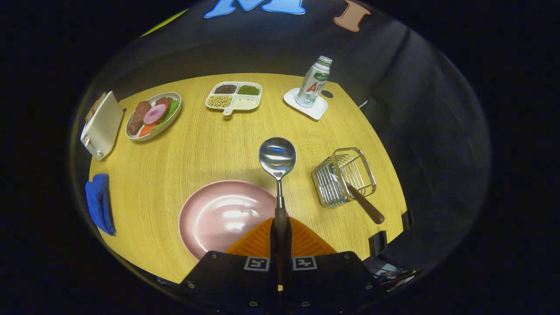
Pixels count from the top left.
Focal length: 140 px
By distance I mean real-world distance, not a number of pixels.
the spot at pixel (x=191, y=161) distance from the spot at pixel (x=342, y=238) = 37.7 centimeters
farther one between the spot at pixel (x=364, y=132) and the spot at pixel (x=191, y=161) = the spot at pixel (x=364, y=132)
the spot at pixel (x=342, y=238) vs the spot at pixel (x=246, y=240) closest = the spot at pixel (x=246, y=240)
the spot at pixel (x=343, y=214) distance from viewpoint = 27.3 centimeters
range to the spot at pixel (x=280, y=118) = 39.1 centimeters
the spot at pixel (x=346, y=143) distance from viewpoint = 39.5 centimeters
the spot at pixel (x=364, y=132) ↔ the spot at pixel (x=280, y=118) distance = 31.3 centimeters
